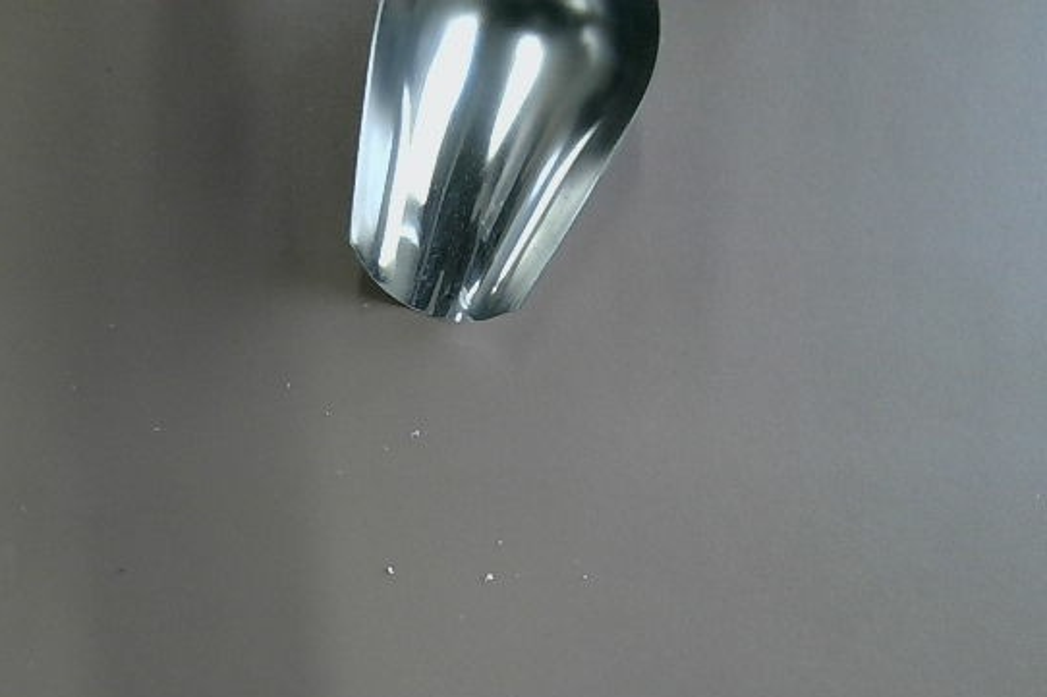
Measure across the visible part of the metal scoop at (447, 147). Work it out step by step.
True size: about 8.6 cm
Edges: (360, 138), (605, 165)
Apparent size = sqrt((605 - 360)^2 + (165 - 138)^2) = 246 px
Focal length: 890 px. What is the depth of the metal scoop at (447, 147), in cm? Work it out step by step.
Distance from the camera = focal length * true size / apparent size = 890 * 8.6 / 246 = 31.1 cm
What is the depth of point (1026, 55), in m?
0.34
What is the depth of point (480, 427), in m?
0.35
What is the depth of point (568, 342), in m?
0.35
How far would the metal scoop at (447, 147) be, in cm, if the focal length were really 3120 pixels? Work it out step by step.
Distance from the camera = focal length * true size / apparent size = 3120 * 8.6 / 246 = 109.1 cm
